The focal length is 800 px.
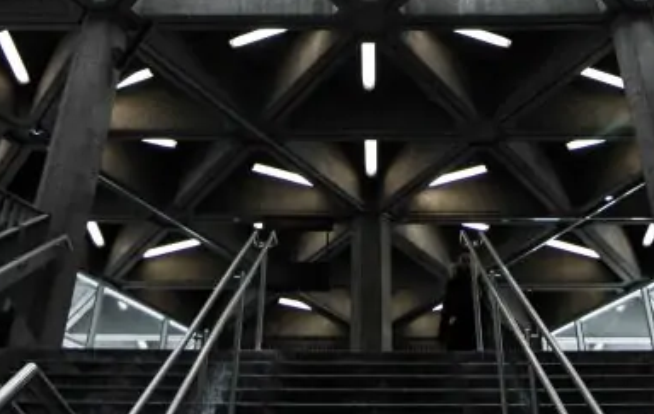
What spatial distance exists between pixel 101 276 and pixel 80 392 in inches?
520

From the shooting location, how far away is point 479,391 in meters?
5.34

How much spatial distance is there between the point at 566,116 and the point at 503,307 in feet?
31.1

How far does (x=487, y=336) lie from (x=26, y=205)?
202 inches

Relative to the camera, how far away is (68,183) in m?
9.72

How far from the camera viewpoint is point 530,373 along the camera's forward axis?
421cm

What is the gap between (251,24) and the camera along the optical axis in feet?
38.6

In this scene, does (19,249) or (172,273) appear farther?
(172,273)

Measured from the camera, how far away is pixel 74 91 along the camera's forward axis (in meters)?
10.6

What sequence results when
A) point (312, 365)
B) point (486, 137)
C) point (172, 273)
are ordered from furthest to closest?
point (172, 273)
point (486, 137)
point (312, 365)

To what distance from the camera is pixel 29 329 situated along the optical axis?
26.3ft

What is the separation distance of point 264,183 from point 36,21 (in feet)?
20.6

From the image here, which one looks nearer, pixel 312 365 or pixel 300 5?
pixel 312 365

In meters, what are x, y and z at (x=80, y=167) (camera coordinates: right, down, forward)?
(-3.00, -0.48, 9.93)

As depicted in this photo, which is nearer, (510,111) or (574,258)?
(510,111)

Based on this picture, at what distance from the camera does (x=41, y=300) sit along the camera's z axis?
8484mm

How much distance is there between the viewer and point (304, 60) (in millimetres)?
12845

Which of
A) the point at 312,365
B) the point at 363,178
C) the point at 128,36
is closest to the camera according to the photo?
the point at 312,365

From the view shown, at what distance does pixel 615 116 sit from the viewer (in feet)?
44.8

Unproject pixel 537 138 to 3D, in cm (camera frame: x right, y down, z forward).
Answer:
(371, -120, 1389)

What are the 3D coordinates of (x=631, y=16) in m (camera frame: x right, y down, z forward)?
(4.25, -2.66, 10.98)

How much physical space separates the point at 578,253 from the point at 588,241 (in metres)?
1.65

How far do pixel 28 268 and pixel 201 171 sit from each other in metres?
7.98
